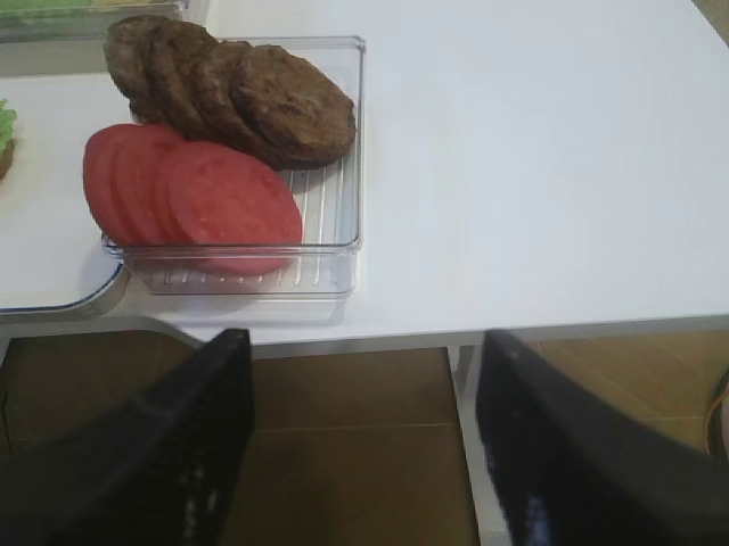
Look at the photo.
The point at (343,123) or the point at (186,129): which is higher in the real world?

the point at (186,129)

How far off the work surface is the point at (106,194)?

roughly 6.6 cm

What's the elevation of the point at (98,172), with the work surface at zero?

roughly 7.2 cm

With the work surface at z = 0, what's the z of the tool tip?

roughly 15.9 cm

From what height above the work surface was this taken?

roughly 27.2 cm

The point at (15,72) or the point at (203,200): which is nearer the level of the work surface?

the point at (15,72)

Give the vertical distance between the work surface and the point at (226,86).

roughly 6.1 cm

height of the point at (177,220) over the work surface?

roughly 5.2 cm

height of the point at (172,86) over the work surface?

roughly 7.2 cm

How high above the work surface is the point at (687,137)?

roughly 0.0 cm

